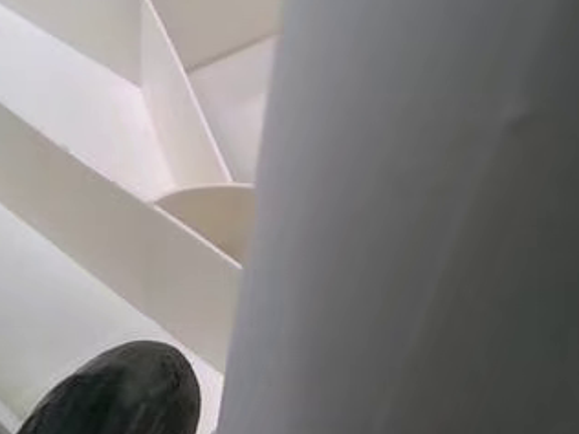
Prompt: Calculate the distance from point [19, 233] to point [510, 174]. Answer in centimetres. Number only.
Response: 15.7

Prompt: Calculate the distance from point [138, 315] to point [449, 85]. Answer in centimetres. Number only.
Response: 12.4

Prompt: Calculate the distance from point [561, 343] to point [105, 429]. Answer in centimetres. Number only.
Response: 4.1

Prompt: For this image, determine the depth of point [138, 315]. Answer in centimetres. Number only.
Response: 16.1

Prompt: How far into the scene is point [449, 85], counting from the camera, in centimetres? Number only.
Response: 4.9

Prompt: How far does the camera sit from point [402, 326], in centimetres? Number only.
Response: 5.5

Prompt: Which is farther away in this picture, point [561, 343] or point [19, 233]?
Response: point [19, 233]

